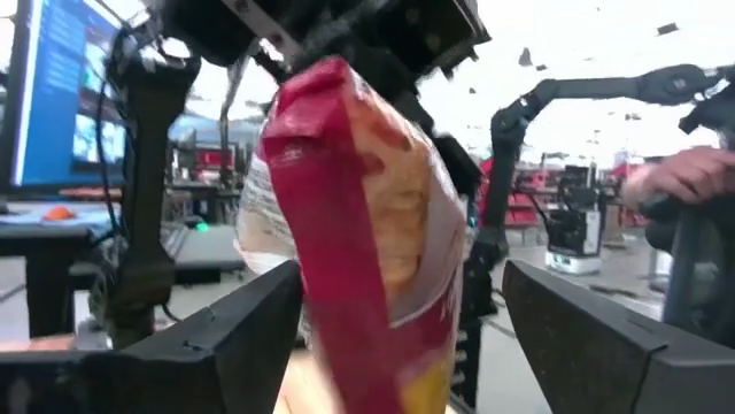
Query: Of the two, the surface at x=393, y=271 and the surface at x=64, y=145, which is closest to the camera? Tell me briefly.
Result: Going with the surface at x=393, y=271.
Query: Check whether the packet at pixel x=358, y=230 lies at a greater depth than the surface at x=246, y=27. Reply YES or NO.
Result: NO
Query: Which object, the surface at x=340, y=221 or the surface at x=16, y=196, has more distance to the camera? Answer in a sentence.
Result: My answer is the surface at x=16, y=196.
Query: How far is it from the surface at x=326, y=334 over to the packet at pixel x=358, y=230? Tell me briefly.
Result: Roughly 3.0 cm in a straight line.
